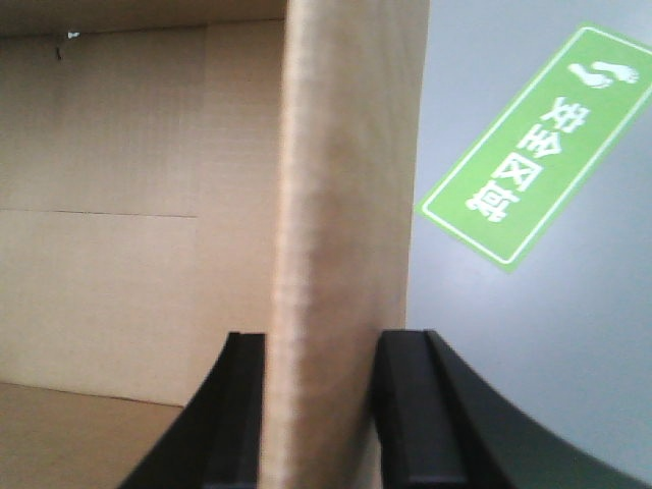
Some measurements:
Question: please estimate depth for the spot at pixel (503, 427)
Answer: Roughly 7.4cm

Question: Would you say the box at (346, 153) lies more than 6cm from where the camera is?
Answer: Yes

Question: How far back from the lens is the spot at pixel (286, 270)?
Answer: Roughly 7.1cm

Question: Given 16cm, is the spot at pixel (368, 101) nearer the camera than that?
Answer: Yes

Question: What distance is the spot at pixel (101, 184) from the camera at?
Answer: Roughly 35.8cm

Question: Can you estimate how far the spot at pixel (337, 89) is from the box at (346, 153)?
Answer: Roughly 1.0cm

